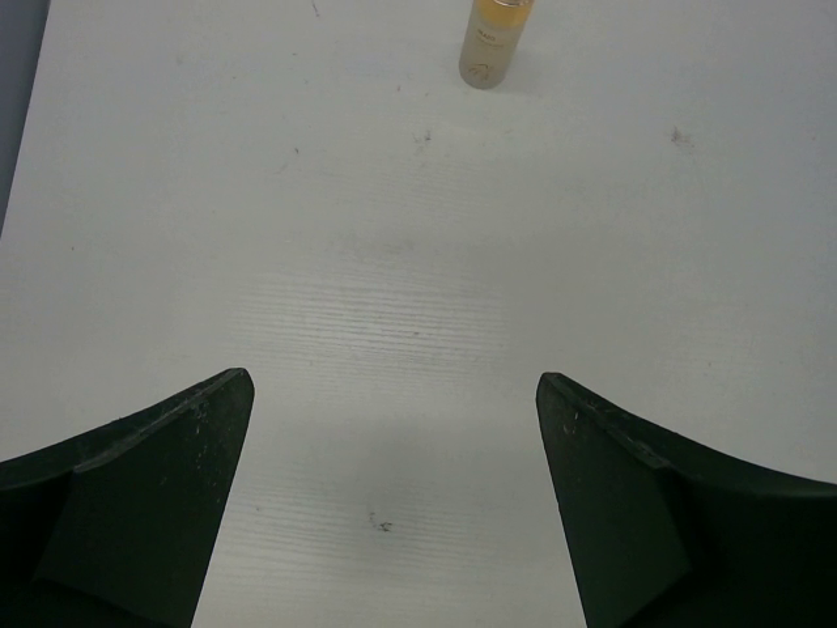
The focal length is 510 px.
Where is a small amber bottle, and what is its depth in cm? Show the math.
Pixel: (501, 38)
Endpoints: (465, 34), (515, 46)
Size in pixels = √((515 − 465)² + (46 − 34)²) = 51 px
Real size ≈ 3.4 cm
Depth = focal length × real size / size in pixels = 510 × 3.4 / 51 = 34.0 cm
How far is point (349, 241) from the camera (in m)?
0.360
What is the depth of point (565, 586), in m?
0.337
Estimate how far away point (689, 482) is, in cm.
7.0
